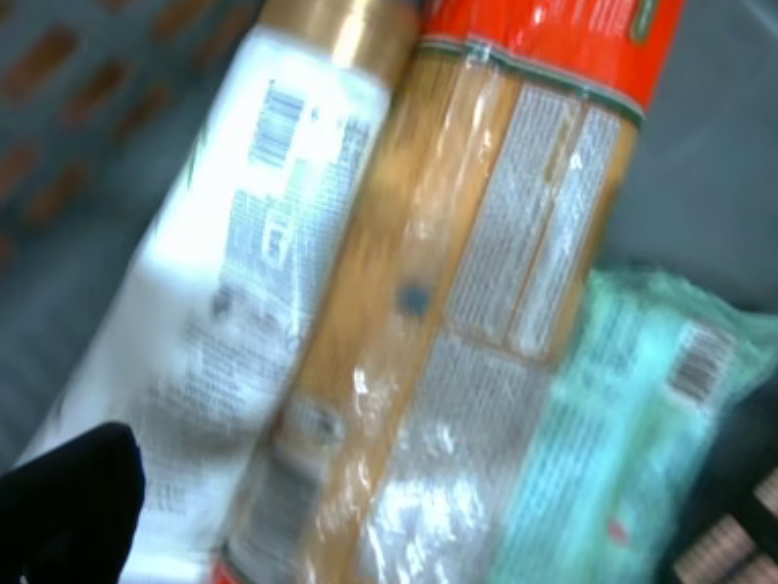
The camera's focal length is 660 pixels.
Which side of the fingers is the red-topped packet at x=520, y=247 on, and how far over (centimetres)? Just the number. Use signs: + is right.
1.2

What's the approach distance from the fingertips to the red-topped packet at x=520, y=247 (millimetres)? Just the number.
103

